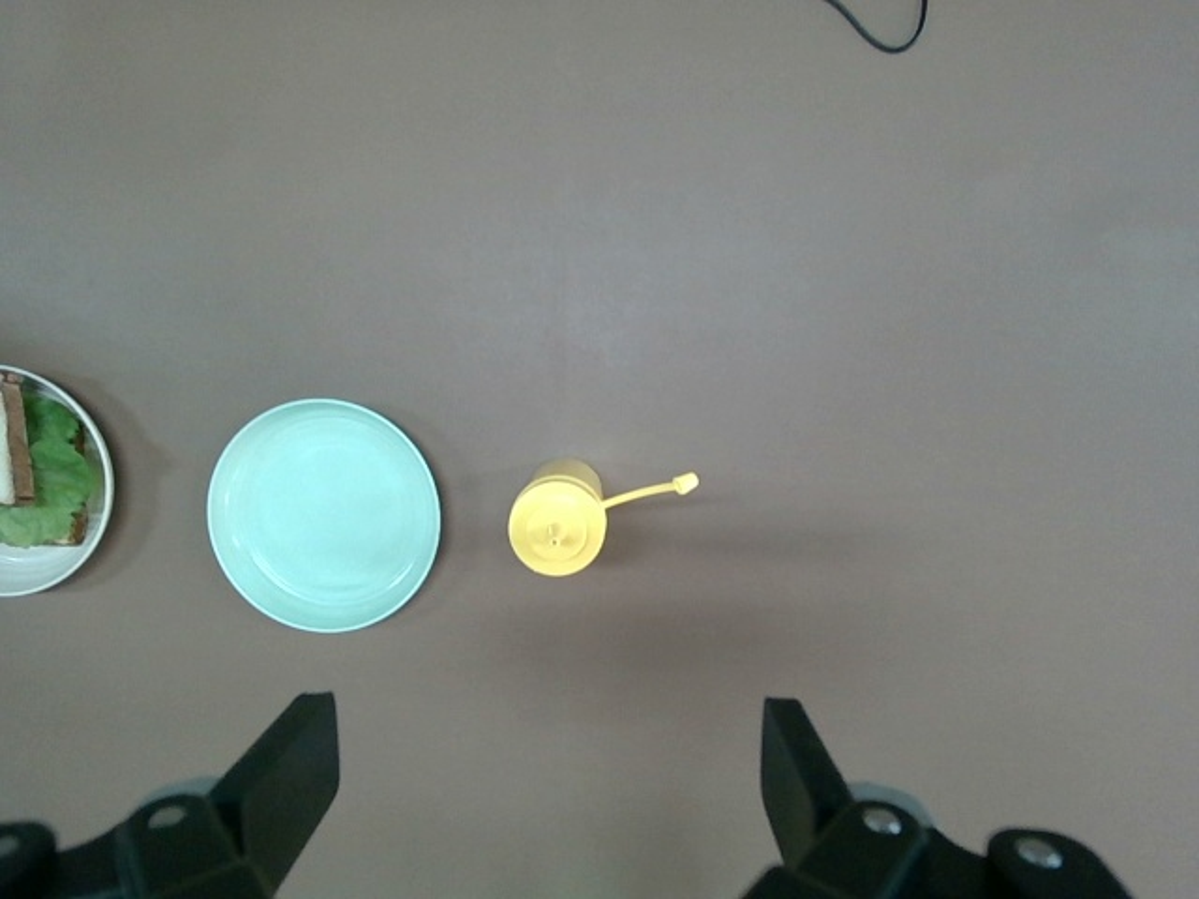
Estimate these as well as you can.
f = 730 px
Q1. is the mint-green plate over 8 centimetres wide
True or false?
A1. True

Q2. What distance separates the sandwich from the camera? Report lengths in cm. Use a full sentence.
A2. Measured from the camera, the sandwich is 60.8 centimetres away.

